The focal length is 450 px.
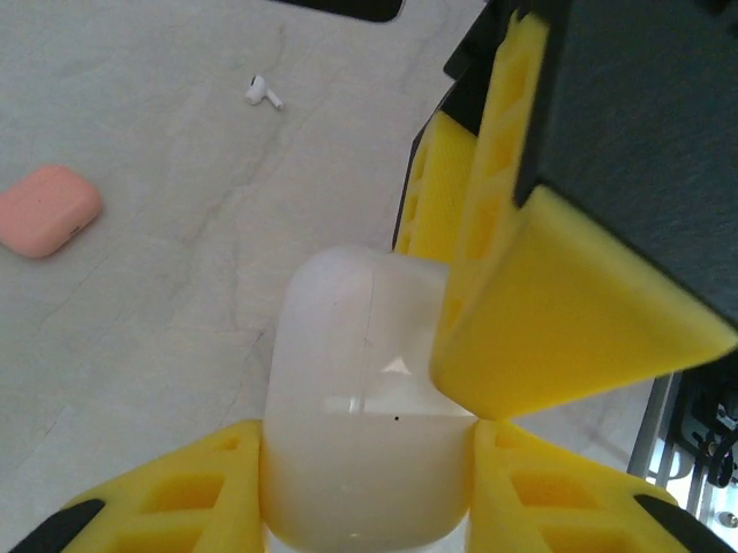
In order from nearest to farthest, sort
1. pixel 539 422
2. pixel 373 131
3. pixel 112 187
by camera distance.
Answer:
pixel 112 187, pixel 539 422, pixel 373 131

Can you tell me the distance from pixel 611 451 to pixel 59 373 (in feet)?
1.265

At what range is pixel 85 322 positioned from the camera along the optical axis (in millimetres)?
273

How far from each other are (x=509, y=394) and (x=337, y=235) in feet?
0.929

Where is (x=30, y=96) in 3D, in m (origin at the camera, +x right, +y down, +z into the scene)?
(-0.236, -0.130, 0.319)

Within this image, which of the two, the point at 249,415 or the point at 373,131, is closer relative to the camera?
the point at 249,415

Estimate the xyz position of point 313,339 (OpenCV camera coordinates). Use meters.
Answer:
(-0.009, 0.012, 0.086)

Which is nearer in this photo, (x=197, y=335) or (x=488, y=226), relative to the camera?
(x=488, y=226)

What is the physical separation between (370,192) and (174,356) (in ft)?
0.642

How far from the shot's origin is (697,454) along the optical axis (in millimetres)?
364

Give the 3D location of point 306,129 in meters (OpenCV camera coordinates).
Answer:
(-0.047, -0.125, 0.380)

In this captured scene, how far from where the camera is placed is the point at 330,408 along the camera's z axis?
8.2 cm

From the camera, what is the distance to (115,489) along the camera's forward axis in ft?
0.226

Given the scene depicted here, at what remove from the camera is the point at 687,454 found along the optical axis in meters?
0.363

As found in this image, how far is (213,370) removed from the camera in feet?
0.932

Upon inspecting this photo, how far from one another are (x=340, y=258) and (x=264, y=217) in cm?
25.7

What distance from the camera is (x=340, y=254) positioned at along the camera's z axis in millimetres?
93

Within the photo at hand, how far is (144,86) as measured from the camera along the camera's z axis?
13.78 inches

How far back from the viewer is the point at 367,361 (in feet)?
0.277

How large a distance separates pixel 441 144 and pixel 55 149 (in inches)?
12.15

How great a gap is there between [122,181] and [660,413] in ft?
1.497

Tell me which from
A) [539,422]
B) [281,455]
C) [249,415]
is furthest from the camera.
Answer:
[539,422]
